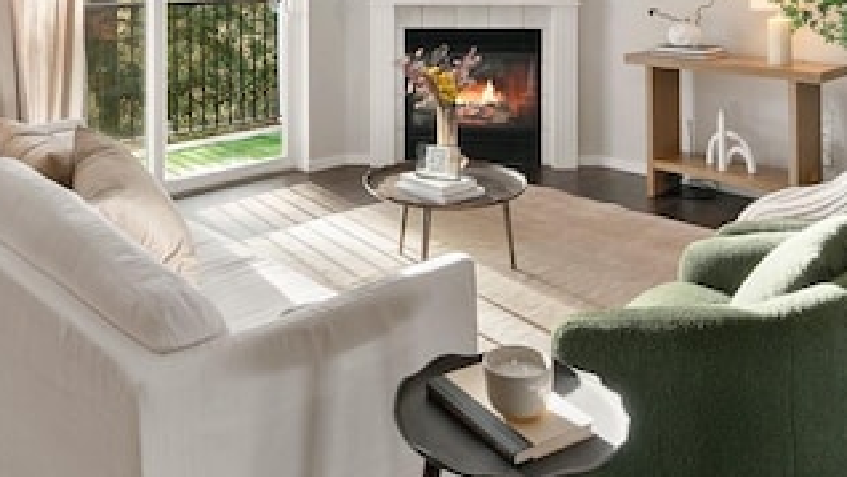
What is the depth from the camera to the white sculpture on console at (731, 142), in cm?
519.9
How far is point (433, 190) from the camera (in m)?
3.87
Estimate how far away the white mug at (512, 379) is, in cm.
151.8
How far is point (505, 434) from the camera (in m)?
1.52
